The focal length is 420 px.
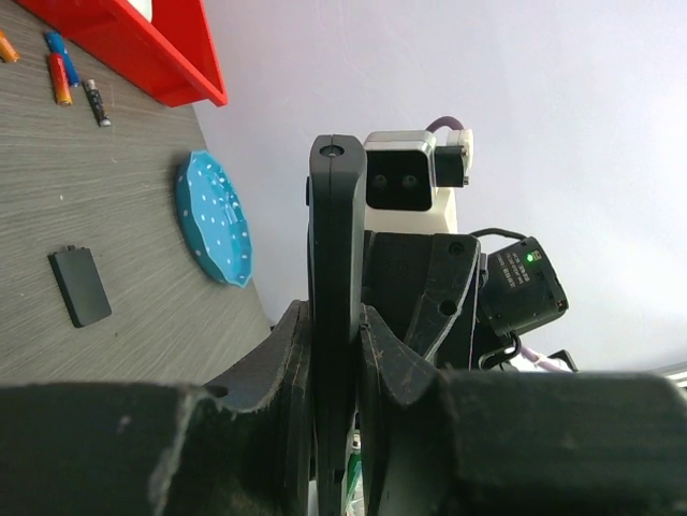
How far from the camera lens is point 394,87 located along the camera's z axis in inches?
27.12

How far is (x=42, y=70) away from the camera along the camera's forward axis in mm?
340

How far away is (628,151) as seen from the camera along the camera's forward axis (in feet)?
2.335

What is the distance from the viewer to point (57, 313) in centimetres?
28.7

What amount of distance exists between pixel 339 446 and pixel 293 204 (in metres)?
0.631

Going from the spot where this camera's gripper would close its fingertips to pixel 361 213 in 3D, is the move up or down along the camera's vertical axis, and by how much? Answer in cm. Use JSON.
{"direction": "up", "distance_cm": 2.9}

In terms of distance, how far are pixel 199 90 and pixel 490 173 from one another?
0.481 m

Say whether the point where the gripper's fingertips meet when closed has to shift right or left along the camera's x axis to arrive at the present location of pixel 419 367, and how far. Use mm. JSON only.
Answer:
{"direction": "right", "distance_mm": 19}

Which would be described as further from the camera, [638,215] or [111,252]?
[638,215]

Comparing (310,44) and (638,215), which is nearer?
(310,44)

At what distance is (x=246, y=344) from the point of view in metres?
0.615

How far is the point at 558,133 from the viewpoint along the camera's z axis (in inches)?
27.83

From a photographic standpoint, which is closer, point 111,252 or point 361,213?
point 361,213

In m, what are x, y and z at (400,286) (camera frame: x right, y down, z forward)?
(0.030, 0.014, 0.225)

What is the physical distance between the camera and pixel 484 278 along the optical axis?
271 millimetres

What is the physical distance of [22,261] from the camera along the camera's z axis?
27.0cm

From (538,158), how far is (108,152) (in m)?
0.645

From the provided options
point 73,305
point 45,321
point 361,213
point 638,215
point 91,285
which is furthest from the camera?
point 638,215

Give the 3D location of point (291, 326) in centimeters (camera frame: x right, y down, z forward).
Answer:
(-1.4, 1.8, 11.5)

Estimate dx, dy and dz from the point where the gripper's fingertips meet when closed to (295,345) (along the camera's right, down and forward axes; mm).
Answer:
(-8, 2, -50)

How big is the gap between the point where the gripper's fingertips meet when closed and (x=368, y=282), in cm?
8.4

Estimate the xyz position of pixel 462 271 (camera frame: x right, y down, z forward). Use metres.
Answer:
(0.057, 0.005, 0.206)

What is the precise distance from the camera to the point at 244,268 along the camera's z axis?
2.103 feet

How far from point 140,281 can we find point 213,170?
0.273 metres

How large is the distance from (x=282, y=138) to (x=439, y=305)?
573 millimetres

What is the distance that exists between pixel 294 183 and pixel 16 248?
487 mm

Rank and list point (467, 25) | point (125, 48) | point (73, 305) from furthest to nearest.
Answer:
point (467, 25) > point (125, 48) > point (73, 305)
